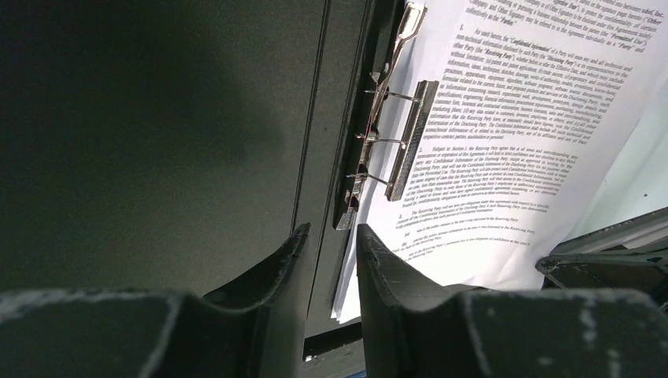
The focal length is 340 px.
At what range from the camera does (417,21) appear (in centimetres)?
15.5

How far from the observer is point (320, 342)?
28.9 centimetres

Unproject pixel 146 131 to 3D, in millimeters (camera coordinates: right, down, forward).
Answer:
(-79, -24, 141)

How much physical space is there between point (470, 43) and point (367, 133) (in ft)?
0.255

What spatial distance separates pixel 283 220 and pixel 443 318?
162 millimetres

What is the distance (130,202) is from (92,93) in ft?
0.165

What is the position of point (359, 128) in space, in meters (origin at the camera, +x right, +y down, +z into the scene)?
(0.013, -0.033, 0.184)

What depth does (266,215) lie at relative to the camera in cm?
18.9

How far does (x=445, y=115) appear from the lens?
0.679 feet

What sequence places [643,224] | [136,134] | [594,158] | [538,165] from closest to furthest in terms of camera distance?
[136,134] → [538,165] → [594,158] → [643,224]

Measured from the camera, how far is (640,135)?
0.336 m

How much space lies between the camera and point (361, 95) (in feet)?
0.579

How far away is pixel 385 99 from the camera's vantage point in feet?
0.583

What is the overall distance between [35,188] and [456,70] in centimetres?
20.9

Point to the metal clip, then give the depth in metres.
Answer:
[394, 142], 0.186 metres

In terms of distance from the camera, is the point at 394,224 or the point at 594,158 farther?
the point at 594,158

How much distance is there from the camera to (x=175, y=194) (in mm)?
160

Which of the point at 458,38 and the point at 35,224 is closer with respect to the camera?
the point at 35,224
